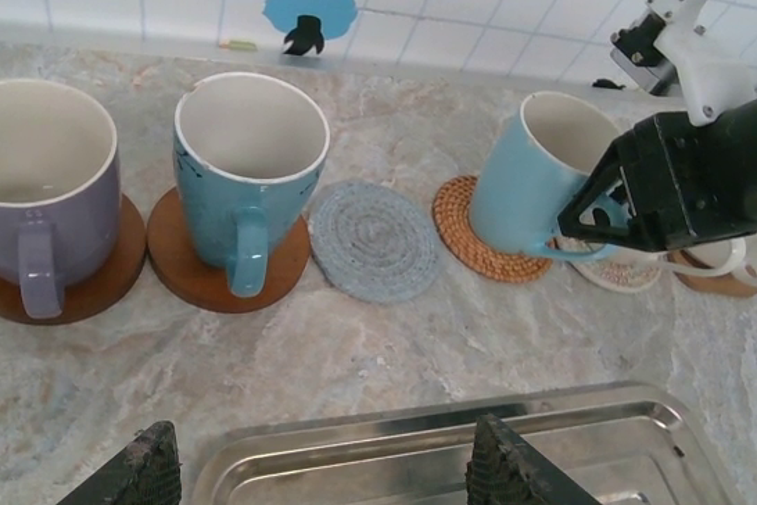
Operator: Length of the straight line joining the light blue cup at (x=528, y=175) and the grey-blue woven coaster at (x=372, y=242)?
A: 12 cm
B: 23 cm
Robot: A: 12 cm
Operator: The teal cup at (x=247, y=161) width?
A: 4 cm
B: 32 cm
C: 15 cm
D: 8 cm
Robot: D: 8 cm
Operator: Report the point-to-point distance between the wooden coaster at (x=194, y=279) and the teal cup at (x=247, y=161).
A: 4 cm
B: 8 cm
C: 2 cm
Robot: B: 8 cm
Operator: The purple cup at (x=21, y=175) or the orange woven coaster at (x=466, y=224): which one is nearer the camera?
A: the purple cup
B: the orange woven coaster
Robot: A: the purple cup
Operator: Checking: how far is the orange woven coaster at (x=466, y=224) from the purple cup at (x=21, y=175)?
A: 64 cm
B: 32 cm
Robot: B: 32 cm
